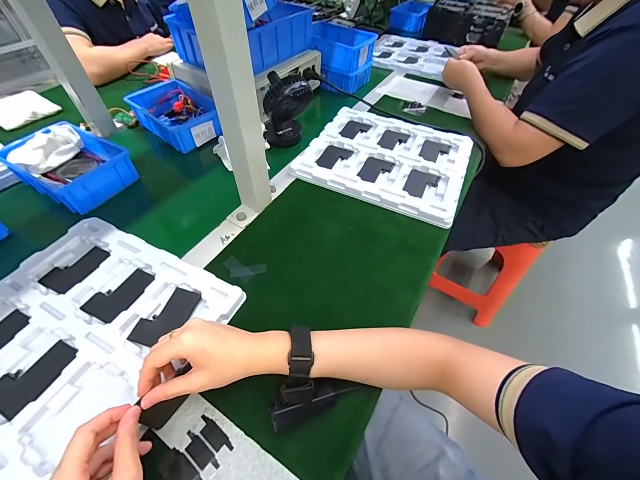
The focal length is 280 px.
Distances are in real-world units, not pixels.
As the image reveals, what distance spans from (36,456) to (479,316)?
1255 millimetres

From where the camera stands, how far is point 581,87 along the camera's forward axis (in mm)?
521

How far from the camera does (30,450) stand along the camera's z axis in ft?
0.915

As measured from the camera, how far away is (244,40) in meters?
0.324

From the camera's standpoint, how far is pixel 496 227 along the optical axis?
0.751 meters

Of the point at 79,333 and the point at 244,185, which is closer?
the point at 79,333

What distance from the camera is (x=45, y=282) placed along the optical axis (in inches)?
15.74

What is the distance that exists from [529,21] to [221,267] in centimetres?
144.0

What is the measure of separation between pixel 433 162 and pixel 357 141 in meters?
0.167

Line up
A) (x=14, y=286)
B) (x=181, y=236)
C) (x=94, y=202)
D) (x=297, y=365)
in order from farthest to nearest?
1. (x=181, y=236)
2. (x=94, y=202)
3. (x=14, y=286)
4. (x=297, y=365)

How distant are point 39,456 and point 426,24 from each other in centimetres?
148.9

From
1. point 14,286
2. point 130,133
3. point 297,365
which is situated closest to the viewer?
point 297,365

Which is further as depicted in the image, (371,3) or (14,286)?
(371,3)

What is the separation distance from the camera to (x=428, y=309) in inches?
49.49

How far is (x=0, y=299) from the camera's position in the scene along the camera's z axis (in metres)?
0.378

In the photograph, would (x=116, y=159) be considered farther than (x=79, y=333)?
Yes

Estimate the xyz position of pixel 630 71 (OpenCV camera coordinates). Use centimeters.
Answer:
(48.0, -26.0, 43.9)

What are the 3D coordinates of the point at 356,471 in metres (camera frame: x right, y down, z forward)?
(0.068, 0.435, 0.533)

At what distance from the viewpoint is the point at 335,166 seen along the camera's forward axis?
57.0 centimetres

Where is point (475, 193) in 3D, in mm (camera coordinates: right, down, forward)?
(398, -119, 728)

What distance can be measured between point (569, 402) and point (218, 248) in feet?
1.417

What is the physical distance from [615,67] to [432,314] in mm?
1003

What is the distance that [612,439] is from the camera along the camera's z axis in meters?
0.176
